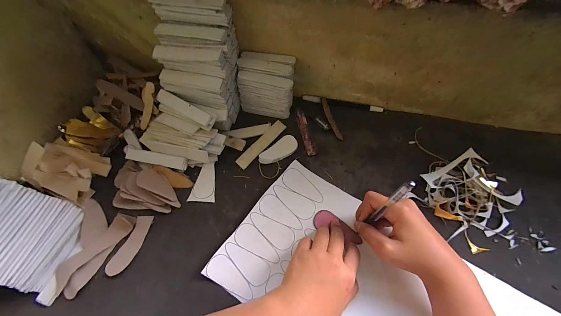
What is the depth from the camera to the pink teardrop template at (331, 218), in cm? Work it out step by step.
Edges: (313, 220), (362, 240)
Actual size parallel to the image plane: about 7.5 cm
Apparent size = sqrt((362 - 313)^2 + (240 - 220)^2) = 53 px
Focal length: about 240 px
Distance from the camera = focal length * actual size / apparent size = 240 * 7.5 / 53 = 34.0 cm
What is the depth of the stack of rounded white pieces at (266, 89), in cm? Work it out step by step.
Edges: (267, 53), (267, 116)
Actual size parallel to the image plane: about 11.0 cm
Apparent size = 116 - 53 = 63 px
Distance from the camera = focal length * actual size / apparent size = 240 * 11.0 / 63 = 41.9 cm
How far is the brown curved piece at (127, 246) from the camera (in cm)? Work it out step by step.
Edges: (150, 215), (110, 276)
Actual size parallel to the image plane: about 10.3 cm
Apparent size = sqrt((150 - 110)^2 + (276 - 215)^2) = 73 px
Distance from the camera = focal length * actual size / apparent size = 240 * 10.3 / 73 = 33.9 cm
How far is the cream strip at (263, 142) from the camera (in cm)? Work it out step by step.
Edges: (238, 166), (282, 123)
Actual size parallel to the image plane: about 10.6 cm
Apparent size = sqrt((282 - 238)^2 + (166 - 123)^2) = 62 px
Distance from the camera = focal length * actual size / apparent size = 240 * 10.6 / 62 = 41.0 cm
